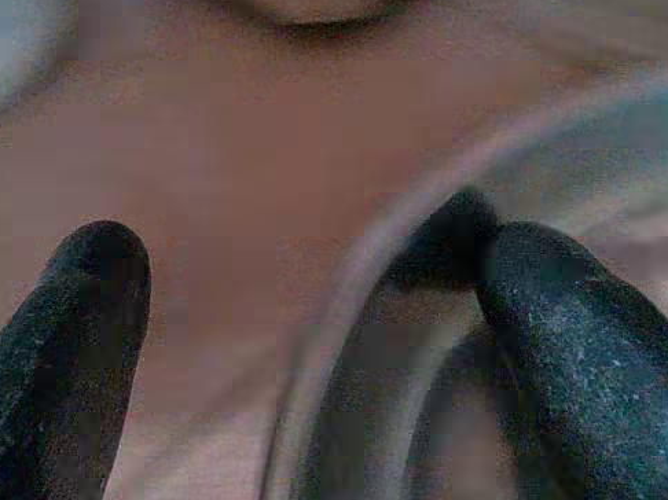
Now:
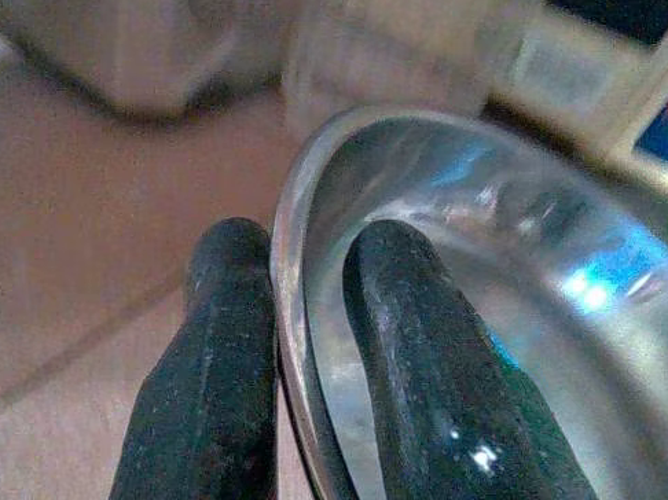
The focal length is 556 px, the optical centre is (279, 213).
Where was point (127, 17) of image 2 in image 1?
out of view
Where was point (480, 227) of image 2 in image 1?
out of view
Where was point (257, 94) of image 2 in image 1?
out of view
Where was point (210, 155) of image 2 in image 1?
[408, 70]
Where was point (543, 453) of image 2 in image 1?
on the gripper
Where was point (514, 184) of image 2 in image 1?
out of view
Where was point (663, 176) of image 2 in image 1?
out of view
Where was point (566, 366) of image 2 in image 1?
out of view
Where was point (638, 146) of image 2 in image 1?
out of view
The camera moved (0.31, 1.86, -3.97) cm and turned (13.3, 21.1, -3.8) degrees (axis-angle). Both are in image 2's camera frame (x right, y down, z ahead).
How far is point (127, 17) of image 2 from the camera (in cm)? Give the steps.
Match in image 1: out of view, so can't triangulate
Depth by eye ≈ 17.1 cm
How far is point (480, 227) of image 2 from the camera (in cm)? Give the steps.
Match in image 1: out of view, so can't triangulate
Depth by eye ≈ 17.3 cm
